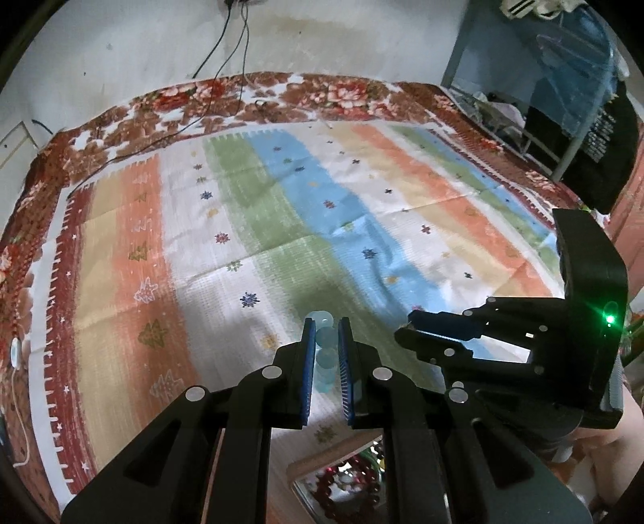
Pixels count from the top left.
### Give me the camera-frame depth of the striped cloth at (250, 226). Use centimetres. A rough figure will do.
36

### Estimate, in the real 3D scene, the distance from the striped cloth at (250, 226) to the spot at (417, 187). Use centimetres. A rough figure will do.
38

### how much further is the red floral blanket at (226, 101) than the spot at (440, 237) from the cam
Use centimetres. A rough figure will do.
22

